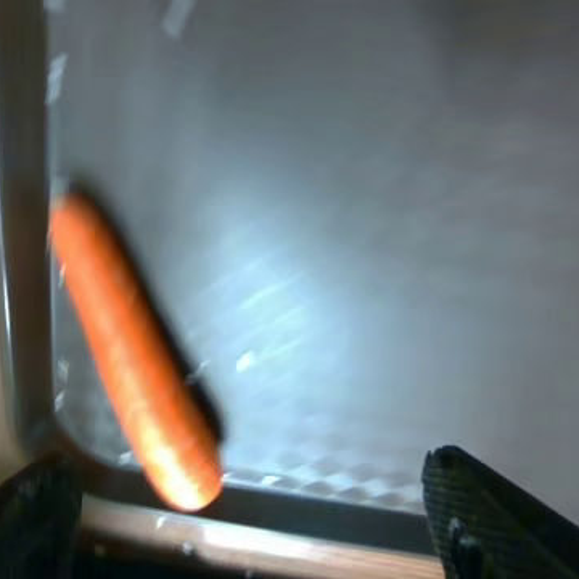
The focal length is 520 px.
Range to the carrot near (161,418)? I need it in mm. 211 mm
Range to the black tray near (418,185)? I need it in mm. 171 mm
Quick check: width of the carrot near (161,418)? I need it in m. 0.028 m
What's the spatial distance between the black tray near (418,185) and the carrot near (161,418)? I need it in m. 0.132 m
